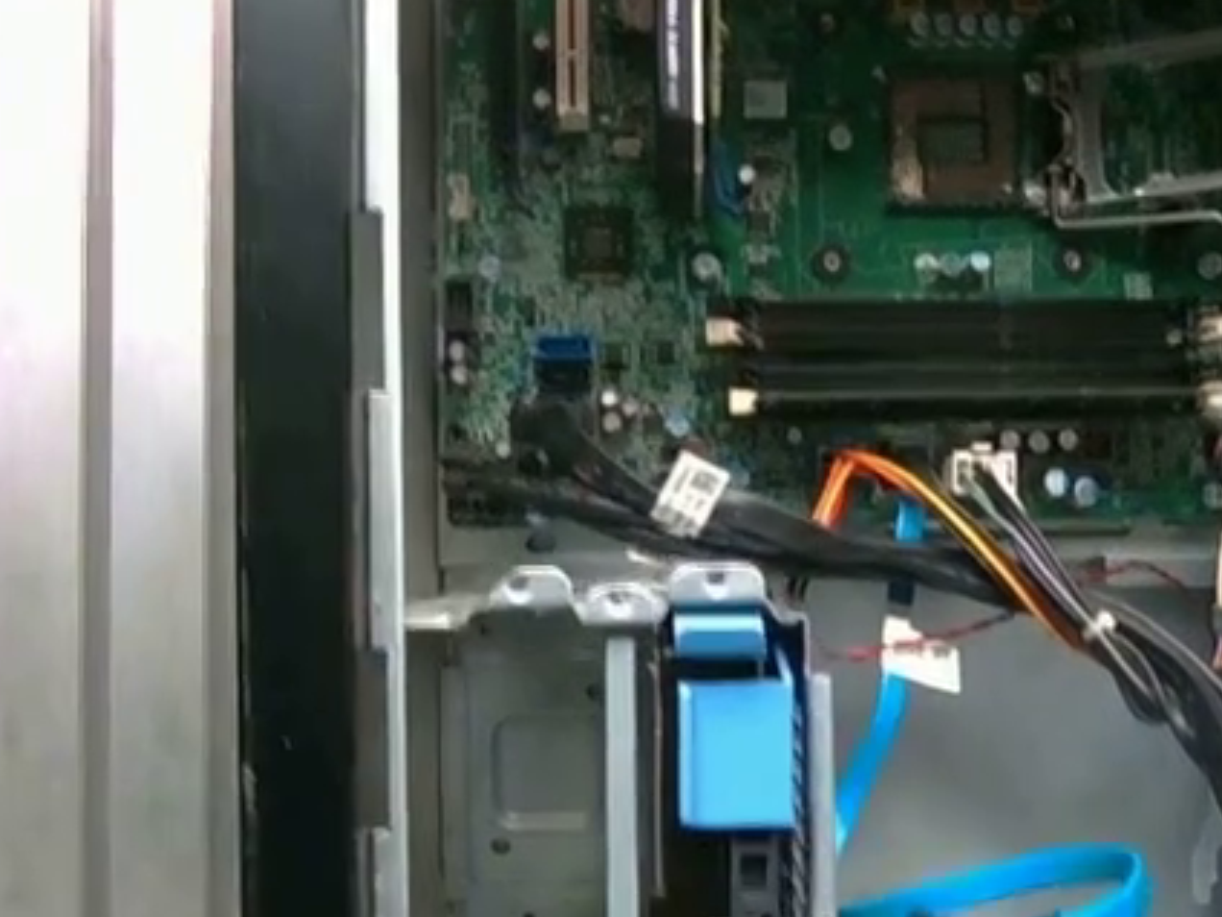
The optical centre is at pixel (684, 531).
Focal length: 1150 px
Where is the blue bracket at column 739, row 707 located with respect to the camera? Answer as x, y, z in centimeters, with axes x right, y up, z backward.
(1.0, -3.2, -20.9)
